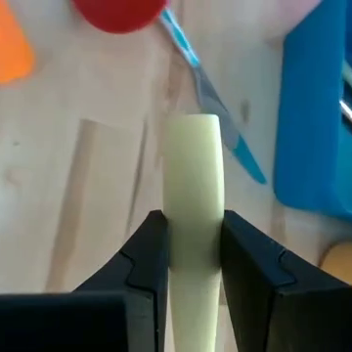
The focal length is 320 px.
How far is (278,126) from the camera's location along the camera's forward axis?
0.28 meters

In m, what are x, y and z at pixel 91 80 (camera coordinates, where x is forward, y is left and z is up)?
(0.214, 0.057, 0.065)

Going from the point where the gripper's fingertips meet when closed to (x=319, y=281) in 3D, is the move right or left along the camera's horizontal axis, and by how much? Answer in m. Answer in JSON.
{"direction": "right", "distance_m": 0.021}

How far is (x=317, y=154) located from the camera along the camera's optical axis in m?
0.22

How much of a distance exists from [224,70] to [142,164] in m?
0.11

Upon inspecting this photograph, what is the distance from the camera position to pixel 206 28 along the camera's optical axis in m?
0.26

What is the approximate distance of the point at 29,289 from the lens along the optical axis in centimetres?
18.3

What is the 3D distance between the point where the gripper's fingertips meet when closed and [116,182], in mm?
115

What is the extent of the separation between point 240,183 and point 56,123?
0.469ft

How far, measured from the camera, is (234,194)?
251 mm

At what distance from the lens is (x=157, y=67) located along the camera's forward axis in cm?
23.6

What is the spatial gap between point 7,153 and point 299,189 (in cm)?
19.8

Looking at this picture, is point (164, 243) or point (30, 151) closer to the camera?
point (164, 243)

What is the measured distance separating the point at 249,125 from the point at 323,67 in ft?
0.22

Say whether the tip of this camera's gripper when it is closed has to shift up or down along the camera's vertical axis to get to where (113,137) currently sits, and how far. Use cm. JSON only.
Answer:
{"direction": "up", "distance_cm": 4.4}

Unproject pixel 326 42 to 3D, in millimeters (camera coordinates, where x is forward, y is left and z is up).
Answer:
(238, -112, 100)

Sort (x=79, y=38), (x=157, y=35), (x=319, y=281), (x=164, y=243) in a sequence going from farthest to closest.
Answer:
(x=157, y=35) → (x=79, y=38) → (x=164, y=243) → (x=319, y=281)

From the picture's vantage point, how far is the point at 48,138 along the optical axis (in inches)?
7.79

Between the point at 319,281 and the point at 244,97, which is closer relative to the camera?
the point at 319,281

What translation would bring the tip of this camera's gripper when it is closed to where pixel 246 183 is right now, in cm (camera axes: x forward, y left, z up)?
(14.8, -4.8, 1.2)

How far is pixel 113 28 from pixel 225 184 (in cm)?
13.5

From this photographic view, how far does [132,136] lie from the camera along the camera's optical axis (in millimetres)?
222

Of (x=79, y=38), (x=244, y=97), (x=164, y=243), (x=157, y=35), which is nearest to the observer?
(x=164, y=243)

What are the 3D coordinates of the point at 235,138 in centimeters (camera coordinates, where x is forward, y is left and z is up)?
(25.9, -4.8, 3.0)

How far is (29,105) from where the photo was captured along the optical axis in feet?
0.64

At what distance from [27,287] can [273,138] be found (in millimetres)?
216
